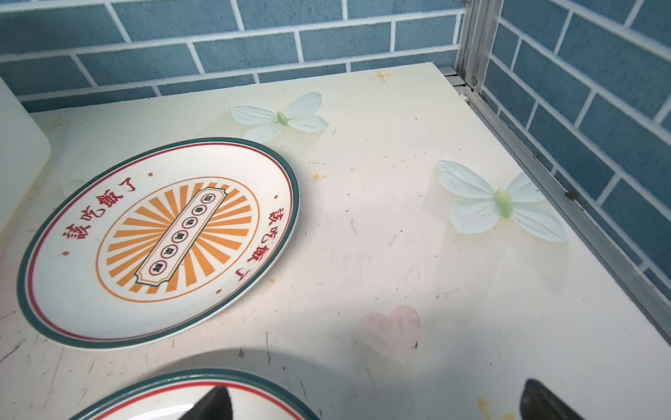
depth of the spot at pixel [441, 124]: 30.9 cm
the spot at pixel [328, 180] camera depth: 26.8 cm
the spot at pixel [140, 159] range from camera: 28.1 cm
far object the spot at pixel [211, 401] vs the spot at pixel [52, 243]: The spot at pixel [52, 243]
